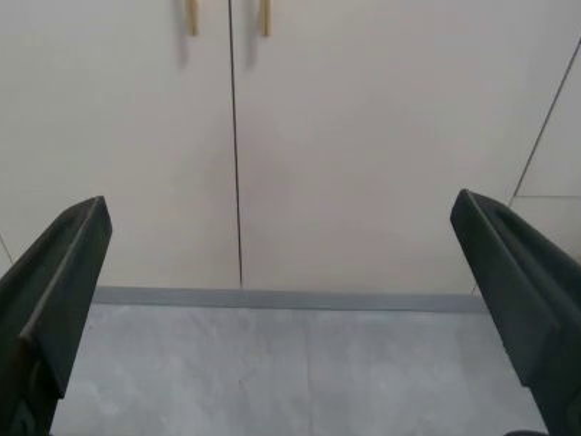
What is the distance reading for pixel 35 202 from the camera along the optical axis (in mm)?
695

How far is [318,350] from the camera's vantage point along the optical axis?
908 millimetres

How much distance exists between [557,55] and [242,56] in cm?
37.9

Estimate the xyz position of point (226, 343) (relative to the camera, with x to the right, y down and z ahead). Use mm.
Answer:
(-129, 246, 906)

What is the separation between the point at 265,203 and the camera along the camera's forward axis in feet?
2.367

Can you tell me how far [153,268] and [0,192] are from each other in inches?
10.78

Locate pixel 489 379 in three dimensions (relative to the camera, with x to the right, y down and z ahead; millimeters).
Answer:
(363, 297, 882)

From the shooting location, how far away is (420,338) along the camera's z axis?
0.935 metres

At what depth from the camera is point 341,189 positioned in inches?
27.98

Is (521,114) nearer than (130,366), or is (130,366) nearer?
(521,114)

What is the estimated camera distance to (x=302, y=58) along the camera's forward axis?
1.879 feet

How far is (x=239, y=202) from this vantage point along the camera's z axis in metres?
0.719

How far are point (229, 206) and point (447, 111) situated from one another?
0.336 m

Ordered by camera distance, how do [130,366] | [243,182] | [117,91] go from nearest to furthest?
[117,91] → [243,182] → [130,366]

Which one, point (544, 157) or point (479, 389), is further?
point (479, 389)

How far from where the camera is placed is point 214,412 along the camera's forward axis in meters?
0.807

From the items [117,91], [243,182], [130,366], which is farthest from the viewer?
[130,366]

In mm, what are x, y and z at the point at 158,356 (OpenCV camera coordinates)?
(-257, 267, 877)

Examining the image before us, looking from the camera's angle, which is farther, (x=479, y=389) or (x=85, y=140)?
(x=479, y=389)

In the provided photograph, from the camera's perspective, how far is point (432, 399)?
2.783ft

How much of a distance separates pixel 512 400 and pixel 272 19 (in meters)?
0.759

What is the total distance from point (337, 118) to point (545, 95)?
0.264m

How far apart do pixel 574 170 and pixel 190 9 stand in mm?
576
